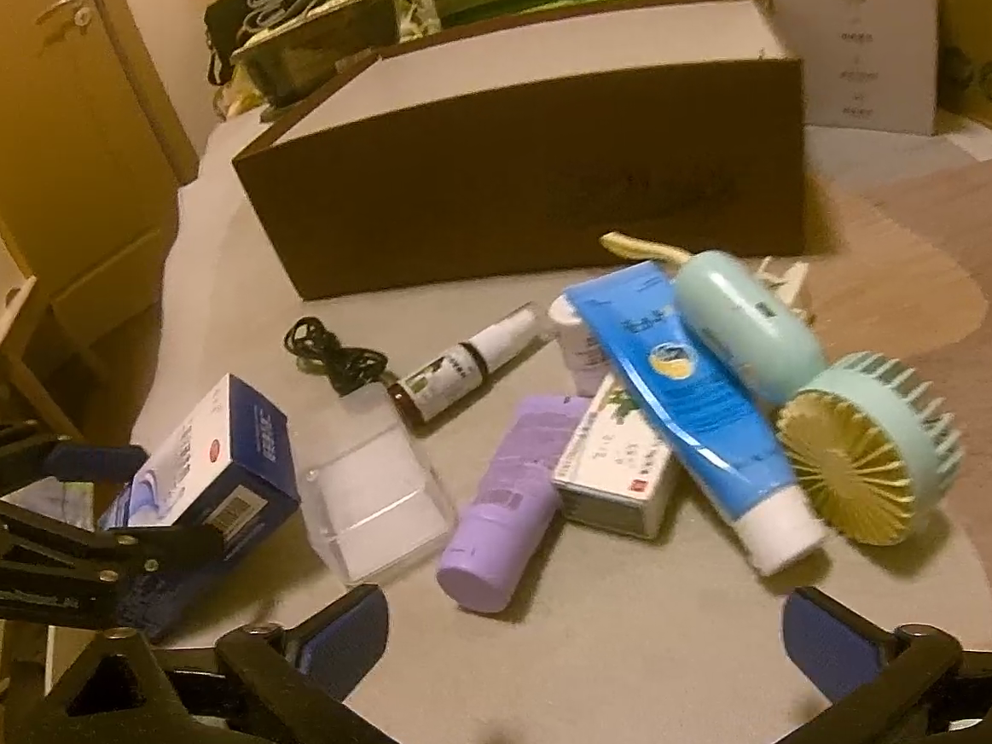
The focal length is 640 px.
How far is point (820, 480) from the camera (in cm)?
21.8
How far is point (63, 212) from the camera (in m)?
1.32
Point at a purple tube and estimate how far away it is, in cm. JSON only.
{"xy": [511, 507], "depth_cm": 23.3}
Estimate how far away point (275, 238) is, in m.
0.38
